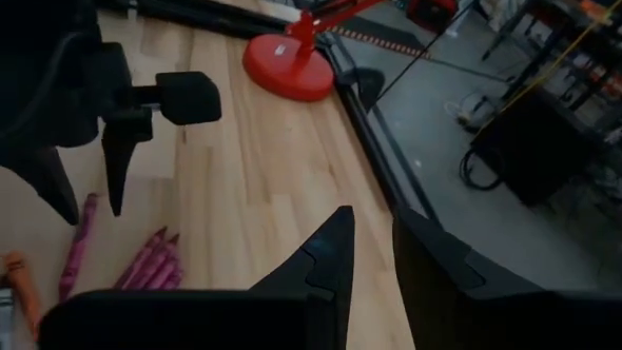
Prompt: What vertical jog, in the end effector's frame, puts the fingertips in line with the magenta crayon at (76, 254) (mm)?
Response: Down: 98 mm

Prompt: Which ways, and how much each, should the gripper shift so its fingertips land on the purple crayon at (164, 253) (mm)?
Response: Left: 157 mm; down: 114 mm; forward: 141 mm

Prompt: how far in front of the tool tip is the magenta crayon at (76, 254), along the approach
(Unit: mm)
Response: 117 mm

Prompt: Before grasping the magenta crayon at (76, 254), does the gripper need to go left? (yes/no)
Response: Yes

